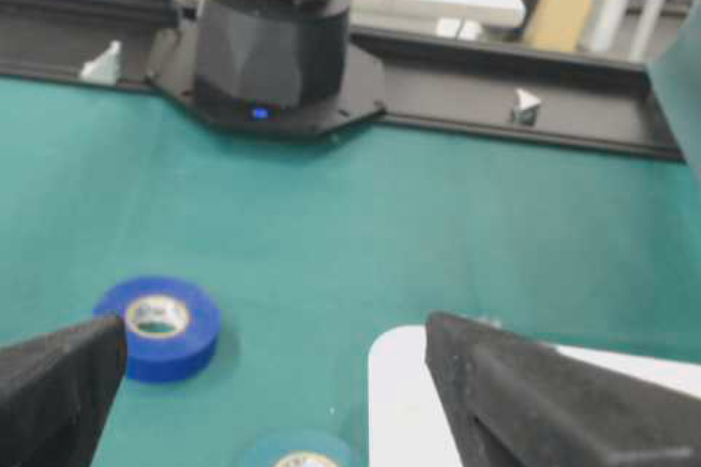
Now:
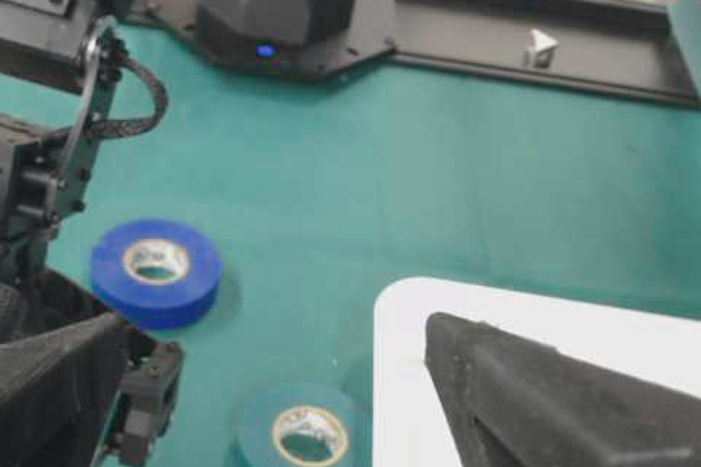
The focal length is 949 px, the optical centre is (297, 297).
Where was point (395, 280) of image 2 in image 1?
[389, 329]
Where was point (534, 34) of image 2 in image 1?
[519, 93]
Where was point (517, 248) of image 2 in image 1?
[507, 297]
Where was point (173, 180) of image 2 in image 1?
[172, 239]
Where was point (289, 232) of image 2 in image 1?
[285, 286]
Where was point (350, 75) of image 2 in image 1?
[341, 135]
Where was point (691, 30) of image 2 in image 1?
[670, 86]
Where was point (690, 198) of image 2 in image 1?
[674, 246]
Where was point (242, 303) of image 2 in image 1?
[241, 355]
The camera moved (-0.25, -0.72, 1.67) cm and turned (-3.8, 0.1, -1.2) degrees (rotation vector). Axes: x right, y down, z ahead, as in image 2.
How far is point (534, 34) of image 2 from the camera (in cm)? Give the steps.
Match in image 1: (519, 93)
Lens distortion: small
Without the rotation = (519, 93) rotated by (3.8, -0.1, 1.2) degrees = (526, 31)
Disparity in x = 526 - 534 = -8 px, too small to triangulate
Depth by eye ~ 78.6 cm
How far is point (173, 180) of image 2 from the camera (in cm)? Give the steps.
Match in image 1: (172, 239)
Lens distortion: small
Without the rotation = (172, 239) rotated by (3.8, -0.1, 1.2) degrees = (171, 173)
Disparity in y = 173 - 180 = -7 px, too small to triangulate
Depth by eye ~ 59.8 cm
